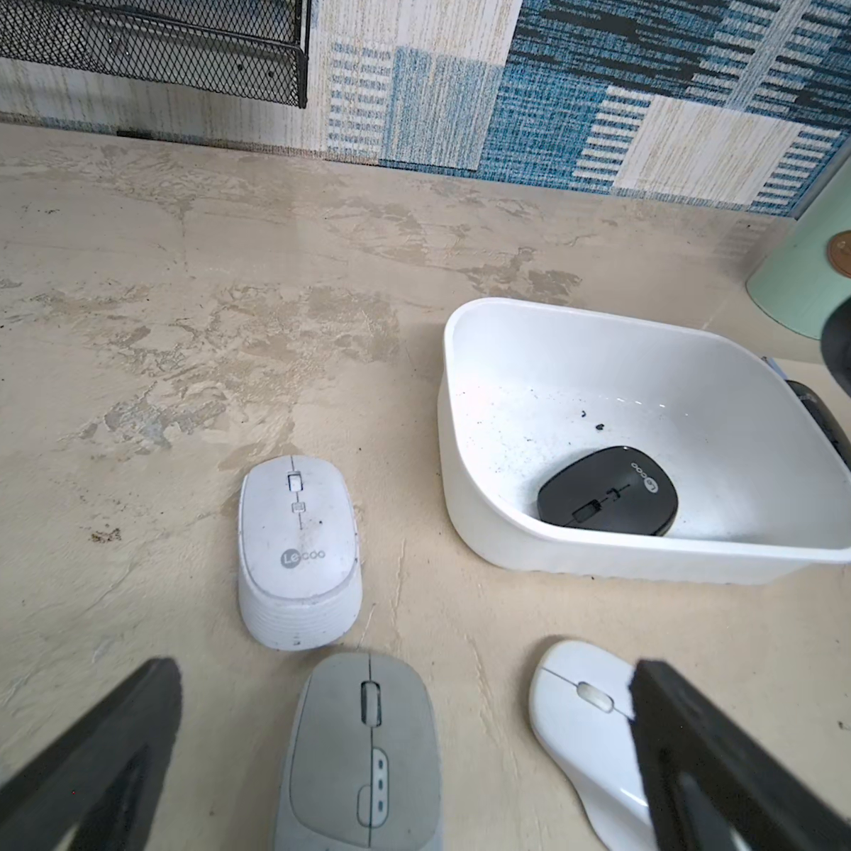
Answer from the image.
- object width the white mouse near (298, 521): 0.054 m
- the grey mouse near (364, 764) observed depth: 0.172 m
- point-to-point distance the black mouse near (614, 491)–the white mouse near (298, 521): 0.176 m
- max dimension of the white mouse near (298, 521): 0.093 m
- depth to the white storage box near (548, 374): 0.348 m
